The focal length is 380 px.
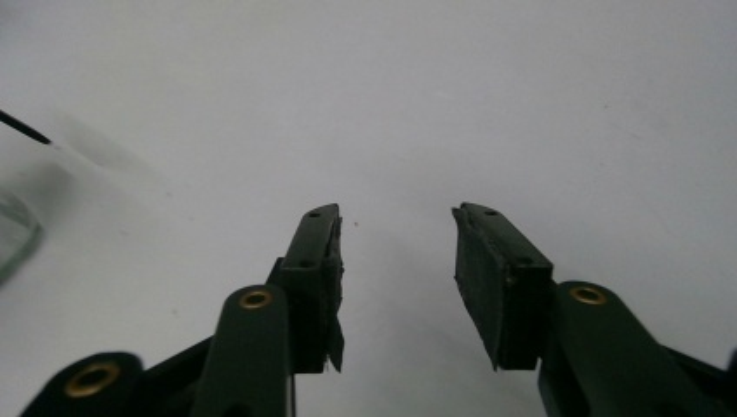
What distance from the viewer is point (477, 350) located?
0.446 feet

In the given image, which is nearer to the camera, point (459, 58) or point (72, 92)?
point (459, 58)

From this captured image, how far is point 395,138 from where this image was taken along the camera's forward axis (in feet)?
0.622

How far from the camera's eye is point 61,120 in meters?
0.232

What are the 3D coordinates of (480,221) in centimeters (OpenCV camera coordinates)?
(2.7, 0.3, 8.9)

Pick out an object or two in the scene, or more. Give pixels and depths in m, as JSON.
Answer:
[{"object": "jar", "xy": [19, 231], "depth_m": 0.192}]

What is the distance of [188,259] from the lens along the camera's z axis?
0.171 metres

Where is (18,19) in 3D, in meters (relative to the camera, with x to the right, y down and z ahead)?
(-0.277, -0.149, 0.299)

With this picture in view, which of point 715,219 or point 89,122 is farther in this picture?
point 89,122

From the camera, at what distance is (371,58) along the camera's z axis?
22.2 centimetres

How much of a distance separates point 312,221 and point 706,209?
162mm

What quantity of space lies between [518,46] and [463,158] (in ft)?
0.282

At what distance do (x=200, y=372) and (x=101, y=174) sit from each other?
0.188 metres

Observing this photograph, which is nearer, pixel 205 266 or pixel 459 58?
pixel 205 266

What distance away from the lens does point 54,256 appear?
182mm

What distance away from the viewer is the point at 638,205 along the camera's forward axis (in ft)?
0.511

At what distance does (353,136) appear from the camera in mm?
194

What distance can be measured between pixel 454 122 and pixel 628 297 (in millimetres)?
106
